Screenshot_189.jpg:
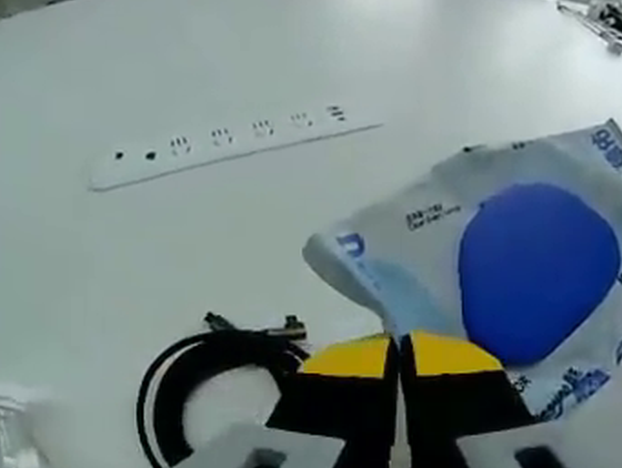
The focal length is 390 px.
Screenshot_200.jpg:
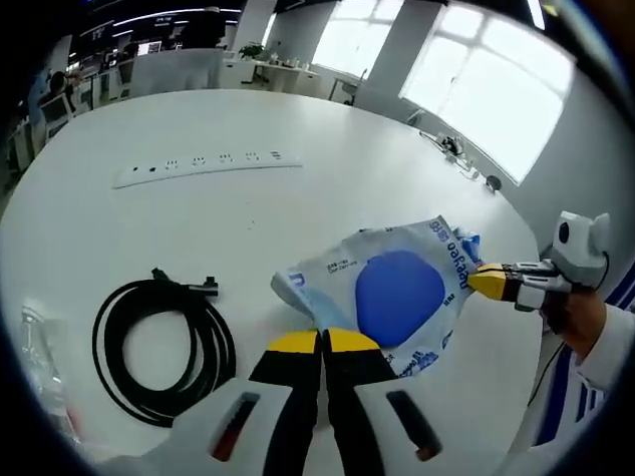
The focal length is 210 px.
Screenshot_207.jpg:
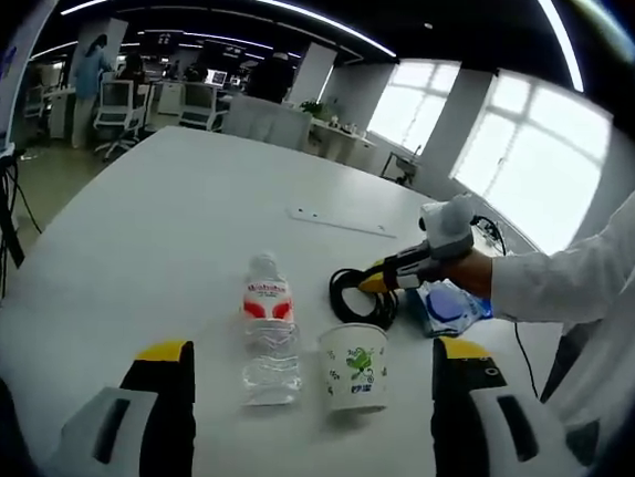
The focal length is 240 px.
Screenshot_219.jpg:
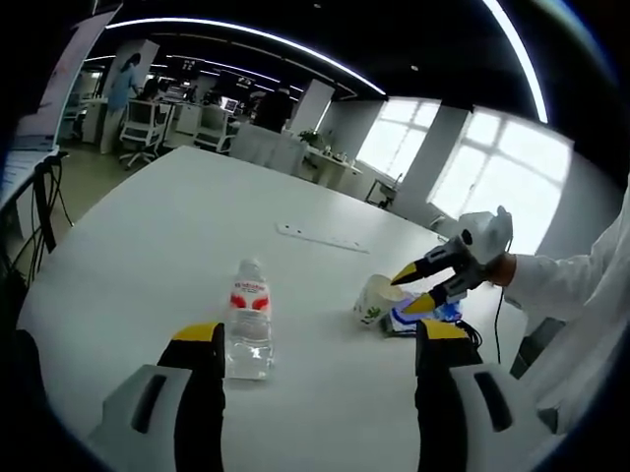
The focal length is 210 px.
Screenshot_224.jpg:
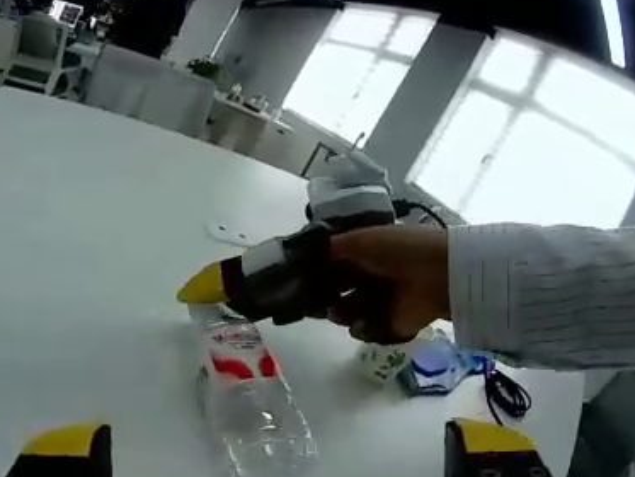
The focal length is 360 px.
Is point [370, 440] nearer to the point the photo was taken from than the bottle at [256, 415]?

no

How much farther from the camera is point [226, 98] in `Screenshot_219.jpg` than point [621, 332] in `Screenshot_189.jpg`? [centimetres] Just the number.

235.5

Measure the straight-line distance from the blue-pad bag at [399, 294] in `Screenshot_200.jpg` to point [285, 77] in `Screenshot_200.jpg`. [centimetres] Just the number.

362.4

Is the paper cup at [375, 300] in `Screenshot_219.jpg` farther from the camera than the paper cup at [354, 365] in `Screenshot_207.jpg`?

yes

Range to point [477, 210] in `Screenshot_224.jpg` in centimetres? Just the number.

263.7

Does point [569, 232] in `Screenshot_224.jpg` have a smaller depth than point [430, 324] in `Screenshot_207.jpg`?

yes

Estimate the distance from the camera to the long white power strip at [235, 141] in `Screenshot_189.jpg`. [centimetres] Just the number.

35.5

